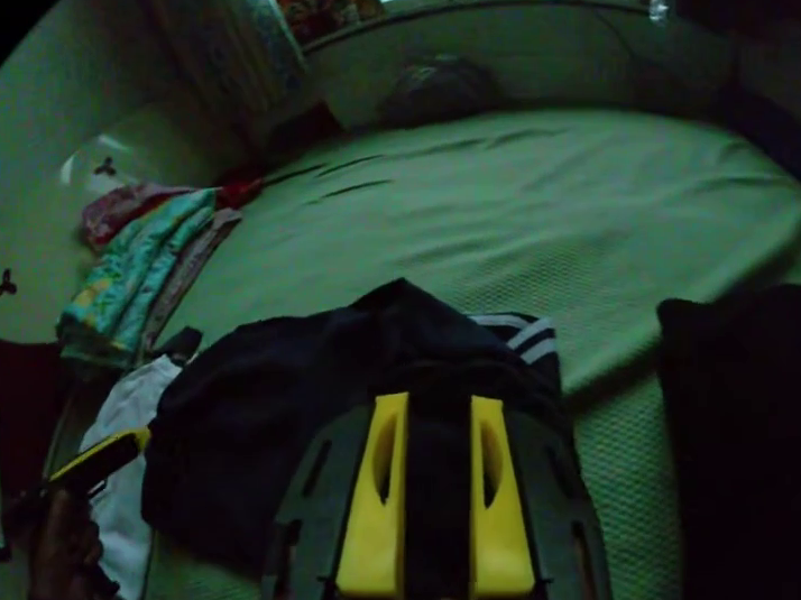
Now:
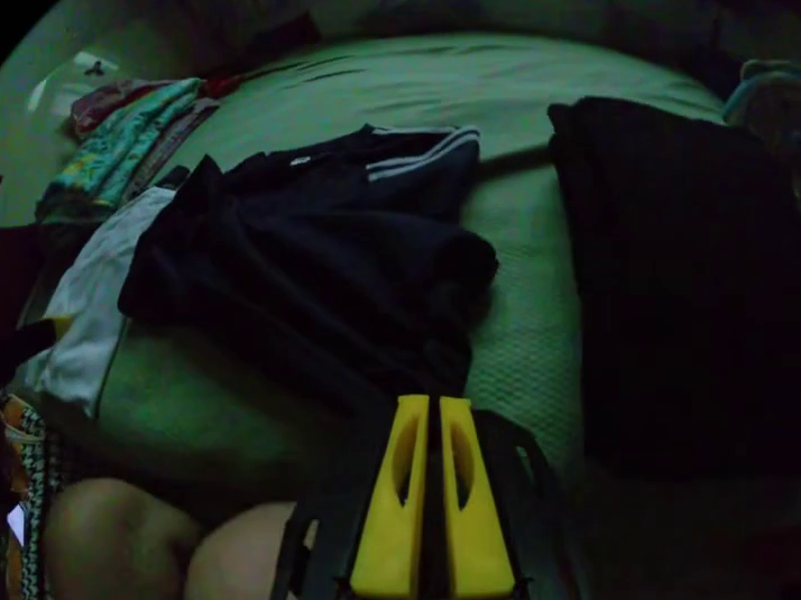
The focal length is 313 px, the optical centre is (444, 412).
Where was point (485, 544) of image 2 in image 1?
moved
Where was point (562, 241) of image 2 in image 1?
[673, 536]
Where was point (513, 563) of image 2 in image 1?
on the gripper
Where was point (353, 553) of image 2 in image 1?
on the gripper
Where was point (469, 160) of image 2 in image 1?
[555, 406]
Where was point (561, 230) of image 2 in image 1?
[673, 516]
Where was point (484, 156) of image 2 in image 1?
[571, 383]
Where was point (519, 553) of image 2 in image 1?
on the gripper
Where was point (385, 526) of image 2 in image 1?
moved
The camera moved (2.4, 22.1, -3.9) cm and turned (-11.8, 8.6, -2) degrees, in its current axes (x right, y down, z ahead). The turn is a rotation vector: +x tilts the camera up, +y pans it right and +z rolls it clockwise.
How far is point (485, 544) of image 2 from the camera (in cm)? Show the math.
Same point in image 1: it moved, so can't triangulate
Depth ≈ 6.8 cm
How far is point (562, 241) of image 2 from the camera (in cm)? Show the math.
Same point in image 1: (673, 536)
Lens distortion: too large to triangulate
Depth ≈ 26.6 cm
